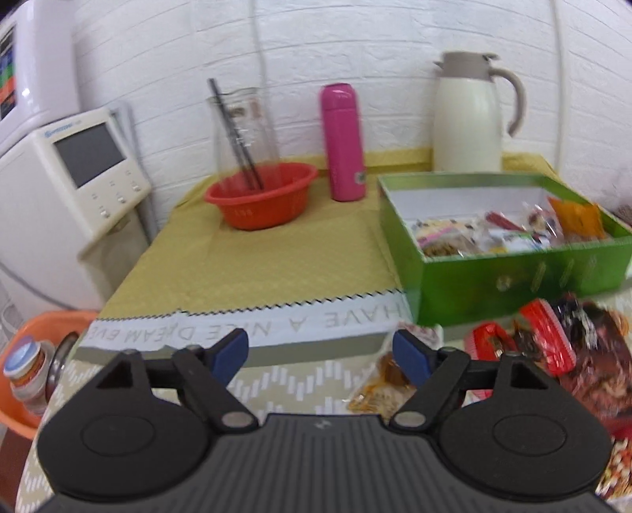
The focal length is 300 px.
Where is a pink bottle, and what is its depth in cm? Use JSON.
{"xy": [339, 105], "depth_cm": 41.3}
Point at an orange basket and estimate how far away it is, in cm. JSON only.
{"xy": [78, 323], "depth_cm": 39.2}
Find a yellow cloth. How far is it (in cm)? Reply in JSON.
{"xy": [200, 266], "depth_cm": 36.3}
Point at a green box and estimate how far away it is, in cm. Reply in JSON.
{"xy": [448, 291], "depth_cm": 21.0}
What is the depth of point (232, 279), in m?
0.330
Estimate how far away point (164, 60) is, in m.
0.407
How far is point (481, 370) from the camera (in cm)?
8.4
